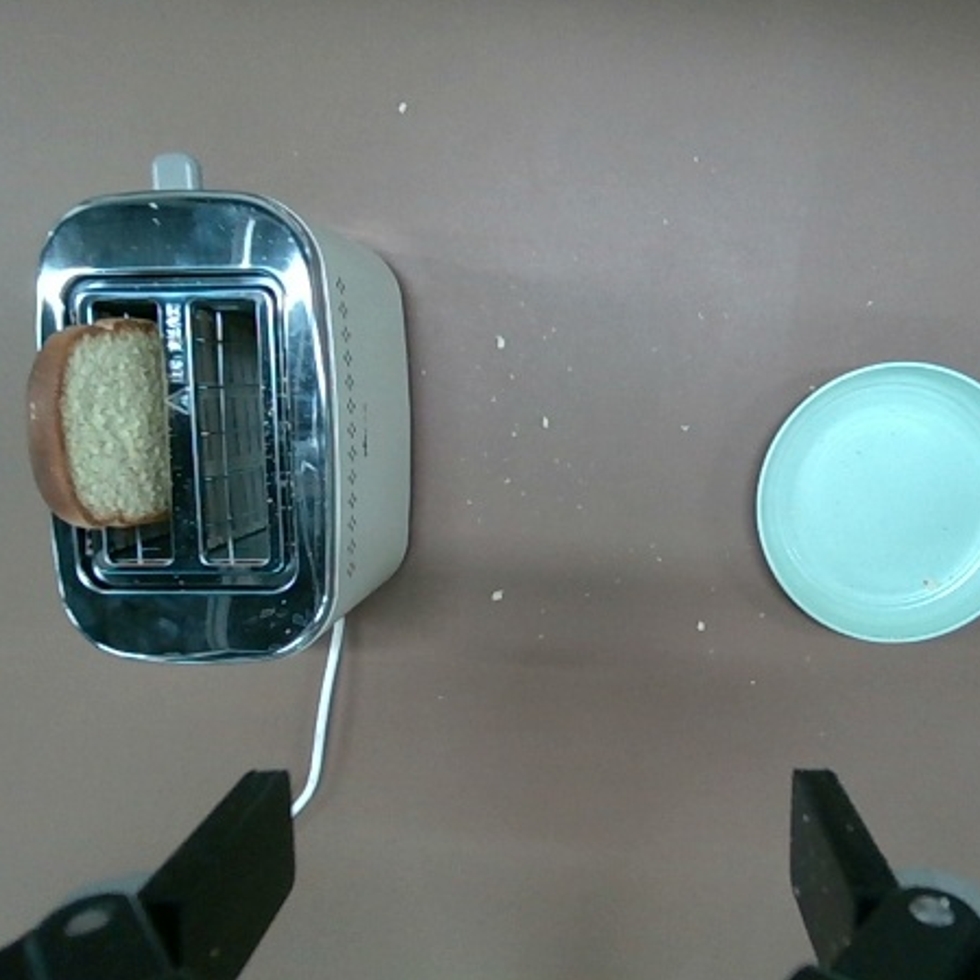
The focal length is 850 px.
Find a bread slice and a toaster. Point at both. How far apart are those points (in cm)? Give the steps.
Bread slice: pixel (99, 426), depth ~ 41.0 cm
Toaster: pixel (273, 311), depth ~ 42.5 cm
Offset across the image ~ 9.9 cm
Depth offset = 42.5 - 41.0 = 1.5 cm
Total distance = sqrt(offset across the image**2 + depth offset**2) = sqrt(9.9**2 + 1.5**2) = 10.0 cm
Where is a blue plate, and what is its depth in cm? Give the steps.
Position in the image: (900, 492)
Edges: (899, 363), (899, 640)
Span in the image = 640 - 363 = 277 px
True span ~ 19.6 cm
Depth = focal length * true span / span in the image = 850 * 19.6 / 277 = 60.1 cm
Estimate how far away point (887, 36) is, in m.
0.574
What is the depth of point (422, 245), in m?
0.597
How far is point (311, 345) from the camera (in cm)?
42.7
